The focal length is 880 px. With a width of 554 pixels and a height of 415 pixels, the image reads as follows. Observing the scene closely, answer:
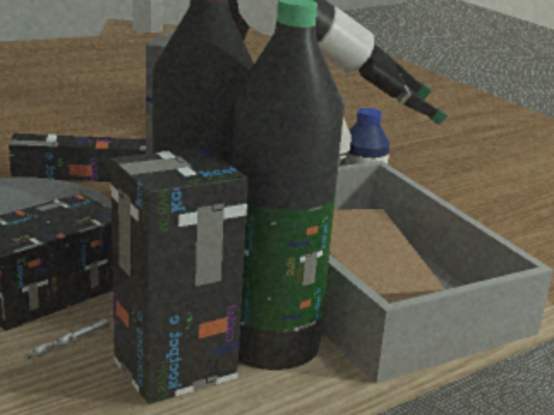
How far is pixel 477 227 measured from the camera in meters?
0.90

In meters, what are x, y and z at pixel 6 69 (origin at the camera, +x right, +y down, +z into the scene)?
(-0.427, -0.220, 1.524)

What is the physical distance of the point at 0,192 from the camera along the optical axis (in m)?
1.05

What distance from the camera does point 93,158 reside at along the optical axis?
1.12 m

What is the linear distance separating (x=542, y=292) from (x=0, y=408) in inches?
19.26

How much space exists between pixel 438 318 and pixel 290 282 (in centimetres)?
13.9

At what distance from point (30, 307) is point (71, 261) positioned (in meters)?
0.05

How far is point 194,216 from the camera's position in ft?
2.22

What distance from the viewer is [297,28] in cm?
68.3

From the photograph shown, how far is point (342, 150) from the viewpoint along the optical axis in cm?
103.3

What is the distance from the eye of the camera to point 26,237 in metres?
0.82

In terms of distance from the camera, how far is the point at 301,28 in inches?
26.91

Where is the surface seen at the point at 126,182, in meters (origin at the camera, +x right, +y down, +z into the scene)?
(-0.109, -0.018, 0.682)

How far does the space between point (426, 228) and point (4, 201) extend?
47.3 centimetres

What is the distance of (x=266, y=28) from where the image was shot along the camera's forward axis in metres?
1.08

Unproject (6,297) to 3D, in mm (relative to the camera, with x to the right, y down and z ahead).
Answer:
(-229, 79, 801)
